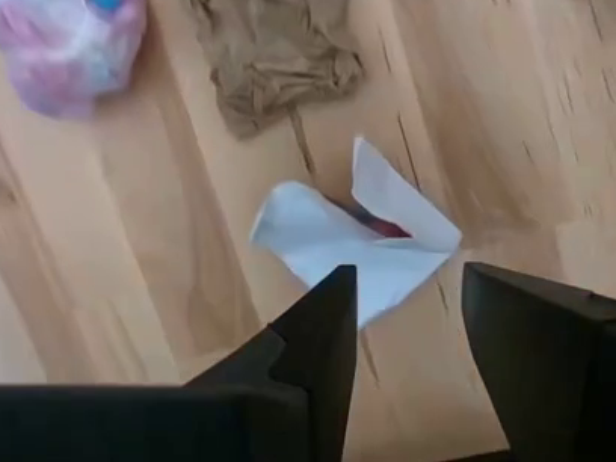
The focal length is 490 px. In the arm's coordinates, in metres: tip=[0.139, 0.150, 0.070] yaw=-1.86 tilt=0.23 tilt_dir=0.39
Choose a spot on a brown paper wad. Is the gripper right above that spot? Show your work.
Brown paper wad: pixel (267, 15)
Spot straight below the gripper: (422, 210)
Offset right in the image ≈ -0.058 m
Offset up in the image ≈ 0.071 m
Image right, in the arm's axes = (cos(yaw), sin(yaw)) = (cos(-1.86), sin(-1.86)) = (-0.285, -0.958)
Image up, in the arm's axes = (-sin(yaw), cos(yaw)) = (0.958, -0.285)
Move = offset right × image right + offset up × image up = -0.058 × (-0.285, -0.958) + 0.071 × (0.958, -0.285) = (0.085, 0.035) m
Goal = tip + move = (0.139, 0.150) + (0.085, 0.035) = (0.224, 0.185) m
Distance to move = √(0.085² + 0.035²) = 0.092 m
Lined up (within 0.02 m)? 0.092 ≥ 0.02, so no
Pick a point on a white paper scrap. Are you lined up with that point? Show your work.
White paper scrap: pixel (354, 231)
Spot straight below the gripper: (422, 210)
Offset right in the image ≈ -0.026 m
Offset up in the image ≈ -0.010 m
Image right, in the arm's axes = (cos(yaw), sin(yaw)) = (cos(-1.86), sin(-1.86)) = (-0.285, -0.958)
Image up, in the arm's axes = (-sin(yaw), cos(yaw)) = (0.958, -0.285)
Move = offset right × image right + offset up × image up = -0.026 × (-0.285, -0.958) + (-0.010) × (0.958, -0.285) = (-0.002, 0.028) m
Goal = tip + move = (0.139, 0.150) + (-0.002, 0.028) = (0.137, 0.178) m
Distance to move = √((-0.002)² + 0.028²) = 0.028 m
Lined up (within 0.02 m)? 0.028 ≥ 0.02, so no
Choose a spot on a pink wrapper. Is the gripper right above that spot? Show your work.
Pink wrapper: pixel (62, 14)
Spot straight below the gripper: (422, 210)
Offset right in the image ≈ -0.126 m
Offset up in the image ≈ 0.070 m
Image right, in the arm's axes = (cos(yaw), sin(yaw)) = (cos(-1.86), sin(-1.86)) = (-0.285, -0.958)
Image up, in the arm's axes = (-sin(yaw), cos(yaw)) = (0.958, -0.285)
Move = offset right × image right + offset up × image up = -0.126 × (-0.285, -0.958) + 0.070 × (0.958, -0.285) = (0.103, 0.101) m
Goal = tip + move = (0.139, 0.150) + (0.103, 0.101) = (0.242, 0.251) m
Distance to move = √(0.103² + 0.101²) = 0.144 m
Lined up (within 0.02 m)? 0.144 ≥ 0.02, so no
